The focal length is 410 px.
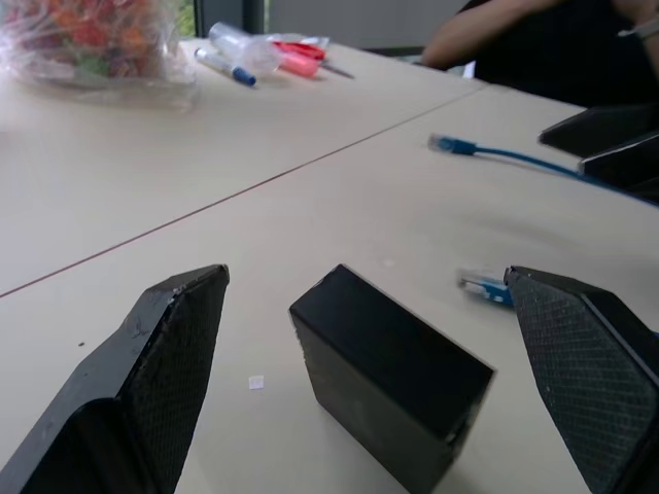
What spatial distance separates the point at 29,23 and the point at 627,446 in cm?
45.4

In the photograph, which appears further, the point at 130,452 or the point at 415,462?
the point at 415,462

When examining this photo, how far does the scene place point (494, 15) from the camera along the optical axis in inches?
29.87

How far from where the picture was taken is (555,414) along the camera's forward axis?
0.082m

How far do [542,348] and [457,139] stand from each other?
0.298 m

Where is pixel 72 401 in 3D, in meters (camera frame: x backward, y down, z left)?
(-0.057, 0.022, 0.037)

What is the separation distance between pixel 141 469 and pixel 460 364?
70mm

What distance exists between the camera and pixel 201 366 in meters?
0.083

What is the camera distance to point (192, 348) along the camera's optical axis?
78 mm

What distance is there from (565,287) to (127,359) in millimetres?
80

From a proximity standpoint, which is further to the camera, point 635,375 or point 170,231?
point 170,231

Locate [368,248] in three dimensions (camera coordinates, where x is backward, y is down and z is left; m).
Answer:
(-0.222, 0.000, -0.021)

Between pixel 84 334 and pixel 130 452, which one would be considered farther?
pixel 84 334

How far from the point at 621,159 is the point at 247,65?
396mm

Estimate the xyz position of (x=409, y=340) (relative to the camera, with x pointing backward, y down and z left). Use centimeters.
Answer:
(-10.4, 2.4, -2.0)

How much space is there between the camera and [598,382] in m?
0.068

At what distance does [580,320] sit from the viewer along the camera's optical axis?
0.073 m

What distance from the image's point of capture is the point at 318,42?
67.0cm

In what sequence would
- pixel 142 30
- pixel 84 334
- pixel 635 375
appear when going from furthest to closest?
1. pixel 142 30
2. pixel 84 334
3. pixel 635 375

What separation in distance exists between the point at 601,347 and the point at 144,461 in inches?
3.02

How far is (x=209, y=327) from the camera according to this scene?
3.49 inches

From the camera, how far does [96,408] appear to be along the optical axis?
56mm

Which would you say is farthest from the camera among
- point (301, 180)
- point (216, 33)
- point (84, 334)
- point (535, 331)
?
point (216, 33)
